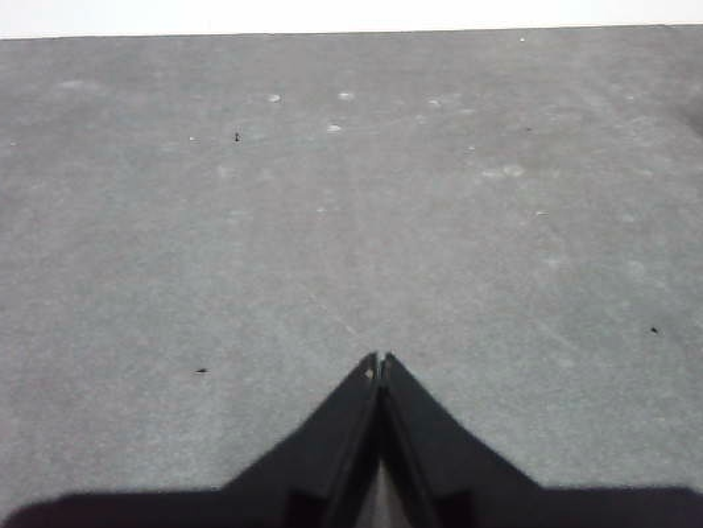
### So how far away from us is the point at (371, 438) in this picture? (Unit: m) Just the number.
0.112

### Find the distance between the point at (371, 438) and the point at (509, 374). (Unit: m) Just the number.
0.171

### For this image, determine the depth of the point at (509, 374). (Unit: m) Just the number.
0.268

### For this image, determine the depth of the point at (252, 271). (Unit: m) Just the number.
0.330

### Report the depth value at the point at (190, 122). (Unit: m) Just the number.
0.486

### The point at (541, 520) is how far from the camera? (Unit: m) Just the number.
0.054

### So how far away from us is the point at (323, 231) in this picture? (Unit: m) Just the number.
0.359

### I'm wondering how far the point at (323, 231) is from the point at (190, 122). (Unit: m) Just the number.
0.193

